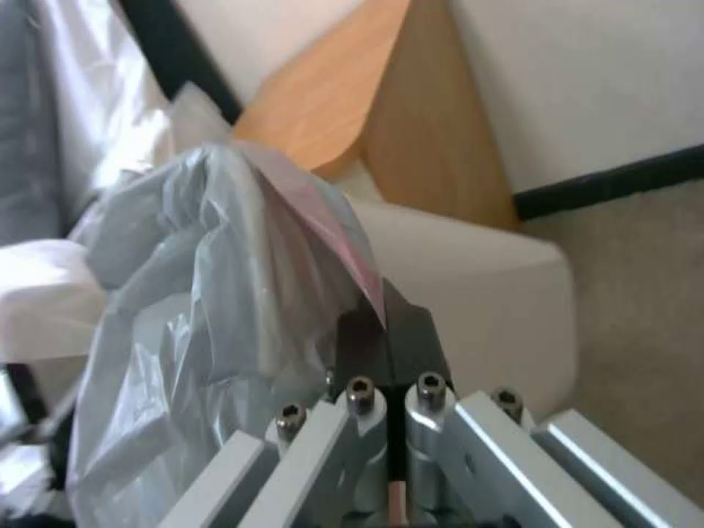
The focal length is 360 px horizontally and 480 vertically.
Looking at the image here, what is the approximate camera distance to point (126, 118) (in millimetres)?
634

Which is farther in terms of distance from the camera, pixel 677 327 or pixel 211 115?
pixel 211 115

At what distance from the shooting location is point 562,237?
677 mm

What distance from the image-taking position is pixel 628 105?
21.97 inches

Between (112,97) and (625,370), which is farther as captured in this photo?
(112,97)

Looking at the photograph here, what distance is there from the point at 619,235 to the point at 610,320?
0.422 feet

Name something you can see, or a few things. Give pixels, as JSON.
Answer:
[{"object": "can", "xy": [469, 257]}]

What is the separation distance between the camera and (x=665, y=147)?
1.900 feet

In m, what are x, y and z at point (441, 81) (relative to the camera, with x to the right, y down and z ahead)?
(0.122, -0.190, 0.494)

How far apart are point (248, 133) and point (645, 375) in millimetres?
662

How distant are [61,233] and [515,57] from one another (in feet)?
2.59

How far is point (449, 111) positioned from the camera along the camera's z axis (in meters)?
0.51

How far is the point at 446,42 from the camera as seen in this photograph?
52.2 cm

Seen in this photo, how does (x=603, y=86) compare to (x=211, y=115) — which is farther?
(x=211, y=115)

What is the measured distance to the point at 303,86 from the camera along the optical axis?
0.54 m

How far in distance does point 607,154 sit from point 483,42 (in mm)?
271

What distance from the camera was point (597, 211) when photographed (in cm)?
65.6

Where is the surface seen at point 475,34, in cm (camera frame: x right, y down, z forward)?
(19.2, -27.3, 56.2)
